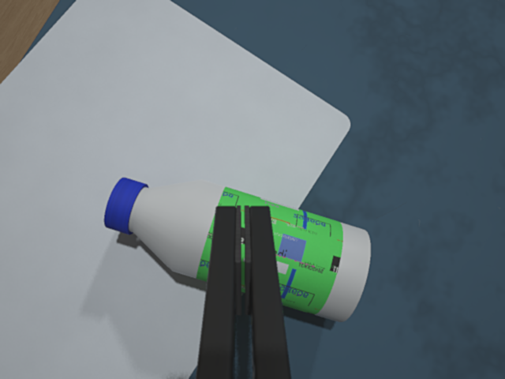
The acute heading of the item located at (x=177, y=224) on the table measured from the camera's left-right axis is 17°.
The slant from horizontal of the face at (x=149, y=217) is 29°.
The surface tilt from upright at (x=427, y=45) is 90°.
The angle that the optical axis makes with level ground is 78°.
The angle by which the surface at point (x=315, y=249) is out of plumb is 80°.
